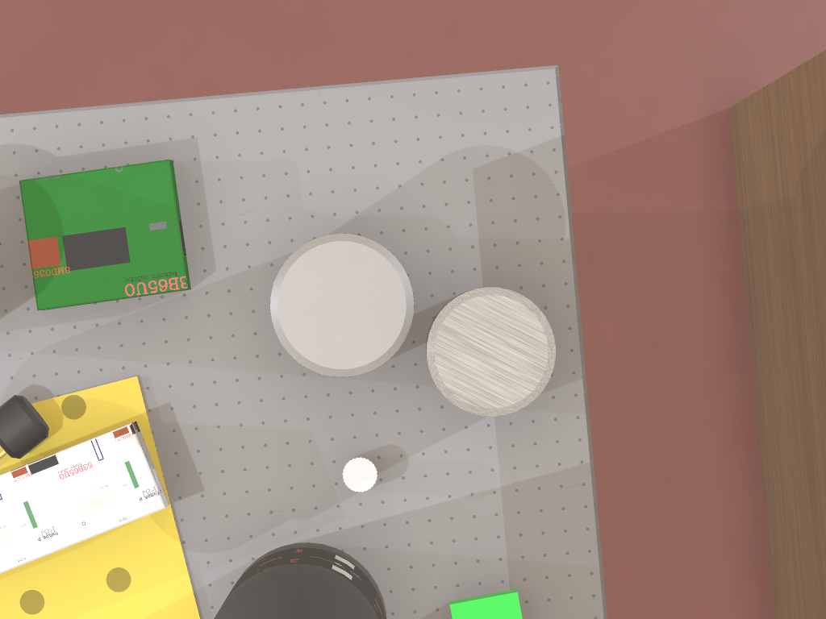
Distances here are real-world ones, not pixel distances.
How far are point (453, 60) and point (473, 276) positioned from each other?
3.038 ft

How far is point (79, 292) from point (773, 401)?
91.9cm

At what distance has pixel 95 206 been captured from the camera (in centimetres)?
191.3

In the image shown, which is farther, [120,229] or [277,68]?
[277,68]

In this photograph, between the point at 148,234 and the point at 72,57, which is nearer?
the point at 148,234

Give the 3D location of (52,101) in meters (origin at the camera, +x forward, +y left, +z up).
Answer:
(2.849, 0.288, 0.166)

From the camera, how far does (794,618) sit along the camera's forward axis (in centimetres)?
269.6

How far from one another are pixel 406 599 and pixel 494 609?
0.051 meters

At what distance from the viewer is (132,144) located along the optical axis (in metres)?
1.941

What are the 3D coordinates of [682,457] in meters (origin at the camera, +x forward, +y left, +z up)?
(2.850, -0.216, -0.118)

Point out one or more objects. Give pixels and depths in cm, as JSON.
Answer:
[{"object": "cap", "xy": [360, 473], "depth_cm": 191.5}]

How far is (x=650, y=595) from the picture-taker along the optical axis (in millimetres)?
2850

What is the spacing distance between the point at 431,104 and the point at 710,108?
0.938 meters

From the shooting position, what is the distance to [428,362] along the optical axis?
1822mm

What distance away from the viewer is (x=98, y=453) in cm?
190.2

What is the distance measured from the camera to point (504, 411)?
1.821 m

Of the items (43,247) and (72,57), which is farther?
(72,57)

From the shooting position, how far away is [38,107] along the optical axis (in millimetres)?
2849
